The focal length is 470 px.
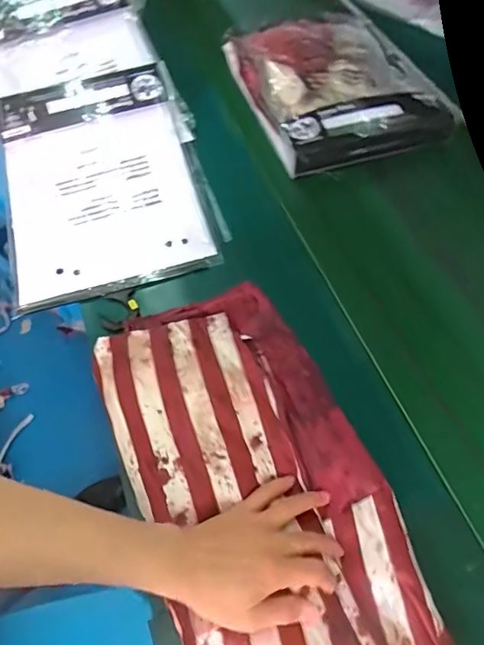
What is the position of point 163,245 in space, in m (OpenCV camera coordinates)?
(-0.119, -0.117, 0.709)

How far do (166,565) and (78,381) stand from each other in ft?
3.74

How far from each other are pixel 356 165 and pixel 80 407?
1.06 m

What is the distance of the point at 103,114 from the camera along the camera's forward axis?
804 mm

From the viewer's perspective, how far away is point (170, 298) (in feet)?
2.29

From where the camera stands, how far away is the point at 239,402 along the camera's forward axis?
20.21 inches

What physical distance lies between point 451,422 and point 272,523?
1.071ft

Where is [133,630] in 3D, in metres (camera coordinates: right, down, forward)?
(-0.164, 0.468, 0.706)

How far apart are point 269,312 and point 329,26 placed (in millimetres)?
633

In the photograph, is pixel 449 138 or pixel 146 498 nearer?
pixel 146 498

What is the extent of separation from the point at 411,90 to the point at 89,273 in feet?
2.07

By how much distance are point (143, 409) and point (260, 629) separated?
236mm

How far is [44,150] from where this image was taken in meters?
0.80

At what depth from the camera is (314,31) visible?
871mm

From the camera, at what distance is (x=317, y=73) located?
0.81m

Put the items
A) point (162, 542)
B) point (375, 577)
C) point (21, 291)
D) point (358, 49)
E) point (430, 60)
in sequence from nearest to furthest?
point (162, 542)
point (375, 577)
point (21, 291)
point (358, 49)
point (430, 60)

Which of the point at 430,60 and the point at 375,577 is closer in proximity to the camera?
the point at 375,577

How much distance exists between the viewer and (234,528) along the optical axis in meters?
0.44

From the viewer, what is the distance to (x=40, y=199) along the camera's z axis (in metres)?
0.75

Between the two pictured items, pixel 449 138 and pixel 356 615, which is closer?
pixel 356 615

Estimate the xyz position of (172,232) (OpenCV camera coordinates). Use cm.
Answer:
(-10.7, -13.9, 71.5)

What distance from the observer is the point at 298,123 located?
75.9 centimetres

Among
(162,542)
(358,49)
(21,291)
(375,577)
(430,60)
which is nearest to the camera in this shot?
(162,542)
